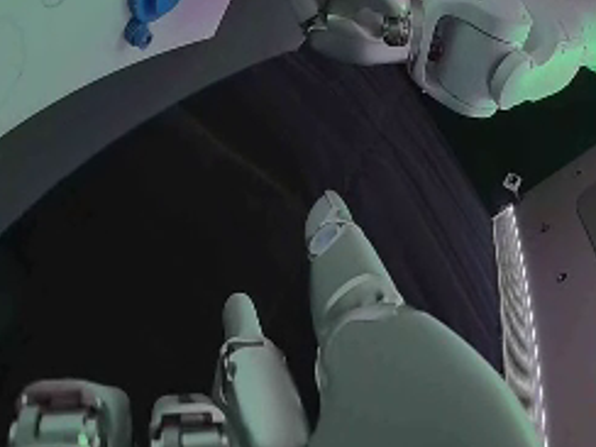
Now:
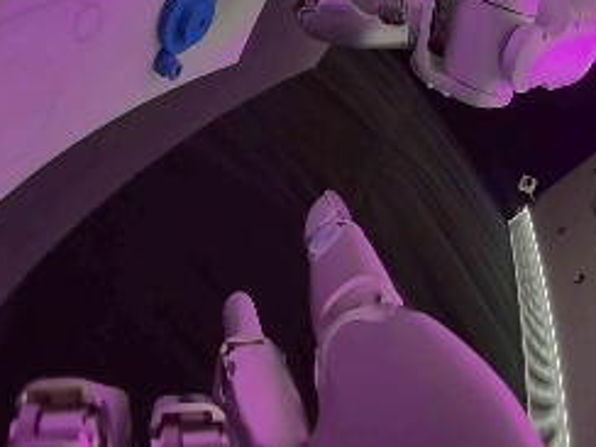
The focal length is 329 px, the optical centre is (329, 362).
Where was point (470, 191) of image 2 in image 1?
[454, 186]
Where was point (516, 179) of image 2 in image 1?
[502, 176]
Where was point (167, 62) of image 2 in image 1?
[137, 31]
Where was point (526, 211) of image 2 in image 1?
[510, 208]
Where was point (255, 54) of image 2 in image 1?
[232, 31]
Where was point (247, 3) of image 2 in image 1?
out of view
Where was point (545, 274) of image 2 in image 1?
[527, 272]
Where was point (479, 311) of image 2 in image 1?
[459, 304]
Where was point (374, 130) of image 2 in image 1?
[359, 119]
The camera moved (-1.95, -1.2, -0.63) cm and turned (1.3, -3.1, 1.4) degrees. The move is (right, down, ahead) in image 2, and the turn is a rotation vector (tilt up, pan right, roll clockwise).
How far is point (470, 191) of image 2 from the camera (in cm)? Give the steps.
Match in image 1: (454, 186)
Lens distortion: too large to triangulate
Estimated depth ≈ 218.2 cm
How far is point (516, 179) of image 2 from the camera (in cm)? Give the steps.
Match in image 1: (502, 176)
Lens distortion: too large to triangulate
Estimated depth ≈ 256.7 cm
